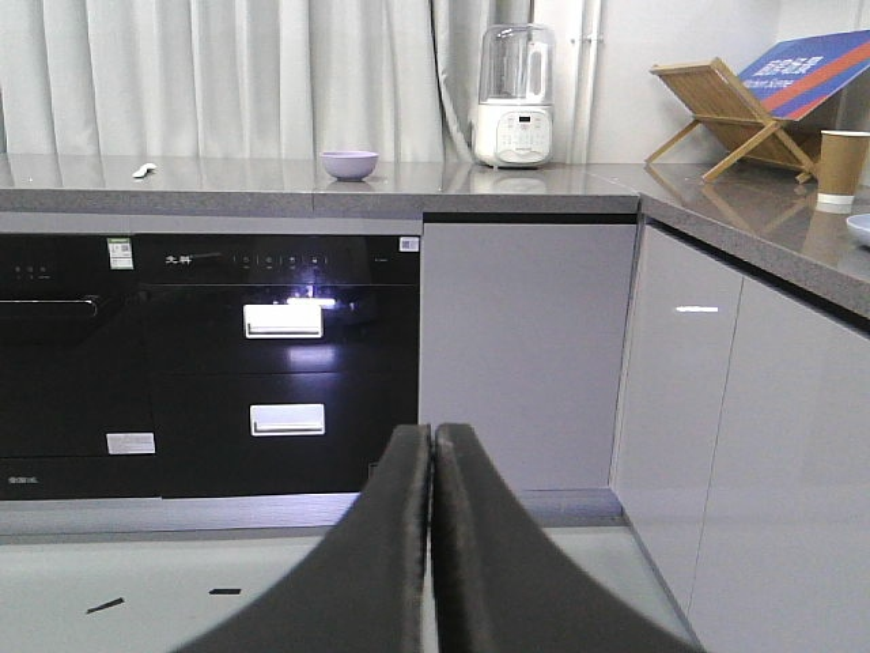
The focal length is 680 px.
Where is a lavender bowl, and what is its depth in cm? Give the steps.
Position in the image: (351, 163)
Endpoints: (324, 165), (374, 165)
Apparent size = 374 - 324 = 50 px
Actual size ≈ 11.4 cm
Depth = focal length × actual size / apparent size = 680 × 11.4 / 50 = 155.0 cm
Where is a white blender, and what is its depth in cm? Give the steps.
Position in the image: (514, 102)
Endpoints: (479, 94), (551, 95)
Apparent size = √((551 - 479)² + (95 - 94)²) = 72 px
Actual size ≈ 18.5 cm
Depth = focal length × actual size / apparent size = 680 × 18.5 / 72 = 174.7 cm
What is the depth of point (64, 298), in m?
1.372
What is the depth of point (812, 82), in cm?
156.8
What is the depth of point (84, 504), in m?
1.547
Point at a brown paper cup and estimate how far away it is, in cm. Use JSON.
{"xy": [844, 148], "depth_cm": 122.1}
